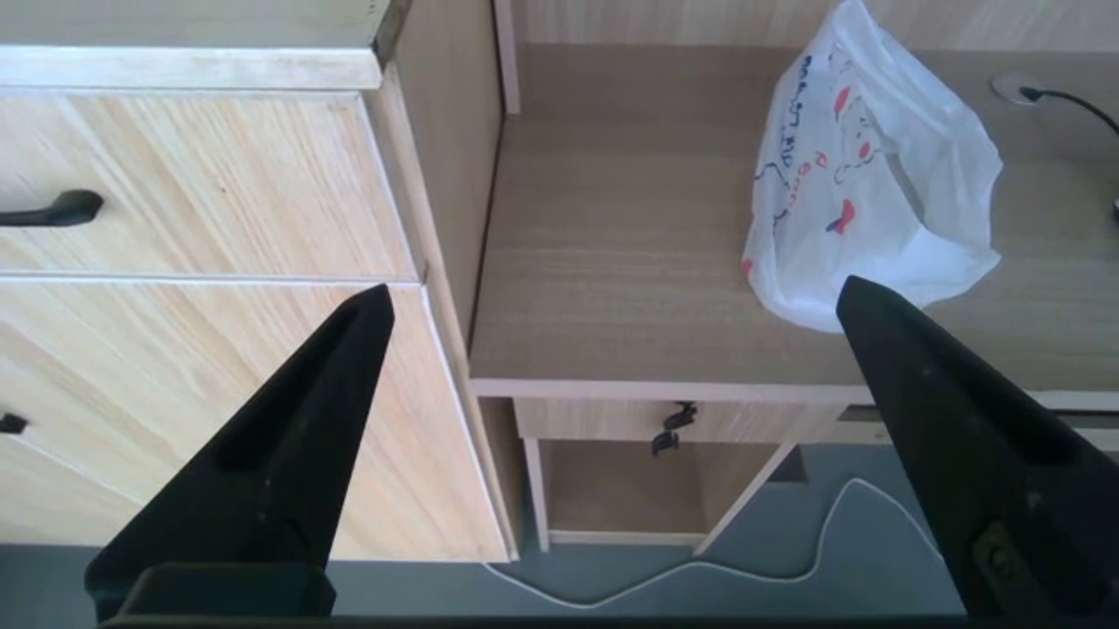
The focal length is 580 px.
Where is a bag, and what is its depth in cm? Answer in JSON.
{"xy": [880, 165], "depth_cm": 38.6}
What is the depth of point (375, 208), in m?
0.299
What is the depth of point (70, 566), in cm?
112.0
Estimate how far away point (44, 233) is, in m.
0.323
